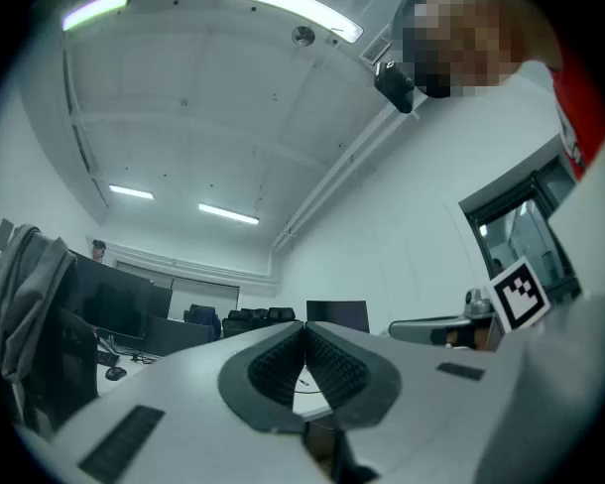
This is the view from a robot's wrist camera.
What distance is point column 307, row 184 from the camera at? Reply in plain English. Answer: It's 2.76 m away.
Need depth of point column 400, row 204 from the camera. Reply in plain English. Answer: Looks like 1.41 m.
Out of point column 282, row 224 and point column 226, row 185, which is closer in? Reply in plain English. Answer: The nearer one is point column 226, row 185.
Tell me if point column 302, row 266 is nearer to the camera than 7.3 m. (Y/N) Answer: Y
